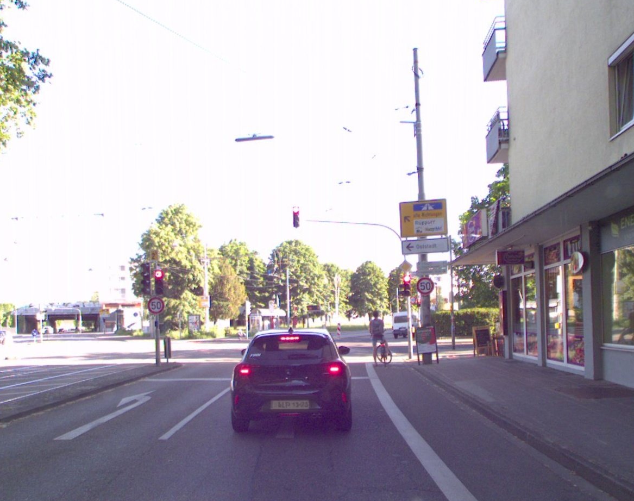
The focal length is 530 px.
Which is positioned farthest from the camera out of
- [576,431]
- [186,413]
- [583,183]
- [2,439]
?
[186,413]

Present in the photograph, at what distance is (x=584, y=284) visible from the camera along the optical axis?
436 inches

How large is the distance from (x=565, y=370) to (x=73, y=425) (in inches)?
417

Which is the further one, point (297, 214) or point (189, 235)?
point (189, 235)

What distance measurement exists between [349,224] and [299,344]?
14220mm

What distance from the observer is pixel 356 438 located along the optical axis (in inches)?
261

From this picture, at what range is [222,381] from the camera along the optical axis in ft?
44.0

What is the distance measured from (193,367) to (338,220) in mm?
7980

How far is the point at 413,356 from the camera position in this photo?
2087 cm

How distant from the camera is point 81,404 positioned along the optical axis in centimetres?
967

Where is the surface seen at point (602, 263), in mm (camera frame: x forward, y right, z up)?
(10776, 5670, -312)

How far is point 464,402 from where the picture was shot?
9.39 meters

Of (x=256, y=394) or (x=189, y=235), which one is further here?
(x=189, y=235)

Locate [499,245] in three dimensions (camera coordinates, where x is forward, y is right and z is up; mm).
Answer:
(14118, 4742, 67)

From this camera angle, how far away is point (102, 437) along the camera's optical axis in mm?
6735

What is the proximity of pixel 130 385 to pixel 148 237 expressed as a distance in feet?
156

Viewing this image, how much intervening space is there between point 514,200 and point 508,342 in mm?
4355

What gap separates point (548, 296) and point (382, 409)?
7021 mm

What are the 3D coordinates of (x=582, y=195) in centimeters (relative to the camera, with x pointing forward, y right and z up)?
(857, 413, 79)

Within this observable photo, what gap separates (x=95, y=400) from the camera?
10225 millimetres

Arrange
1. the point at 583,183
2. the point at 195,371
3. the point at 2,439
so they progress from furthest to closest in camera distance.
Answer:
1. the point at 195,371
2. the point at 583,183
3. the point at 2,439

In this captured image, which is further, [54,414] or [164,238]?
[164,238]

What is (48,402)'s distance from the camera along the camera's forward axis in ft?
30.5
